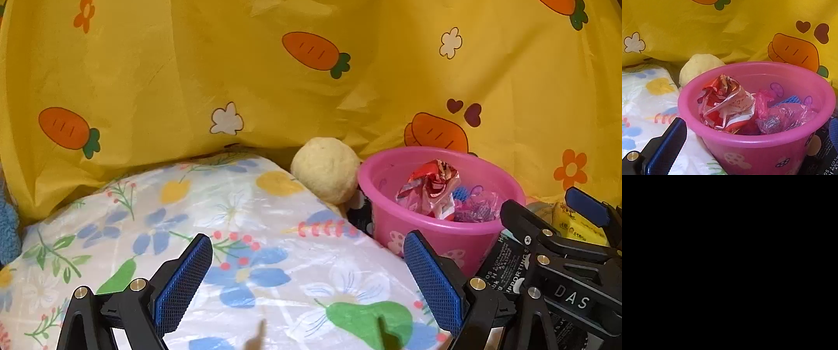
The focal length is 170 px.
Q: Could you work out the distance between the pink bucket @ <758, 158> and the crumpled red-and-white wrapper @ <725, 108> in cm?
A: 7.7
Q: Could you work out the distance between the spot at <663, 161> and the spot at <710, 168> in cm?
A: 16.1
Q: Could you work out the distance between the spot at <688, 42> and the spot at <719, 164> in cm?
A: 39.7
